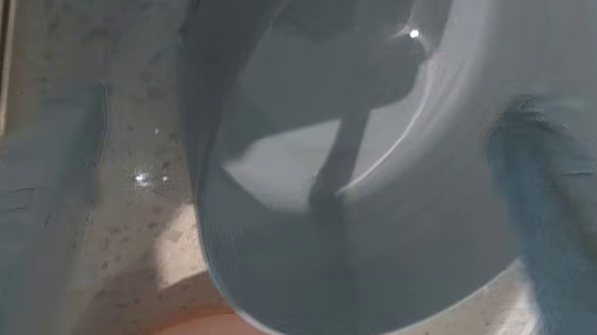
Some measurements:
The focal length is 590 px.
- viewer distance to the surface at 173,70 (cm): 14.2
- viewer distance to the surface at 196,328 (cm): 19.3
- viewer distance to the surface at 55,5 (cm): 11.9
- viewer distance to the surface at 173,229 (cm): 17.2
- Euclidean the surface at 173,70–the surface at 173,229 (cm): 5.2
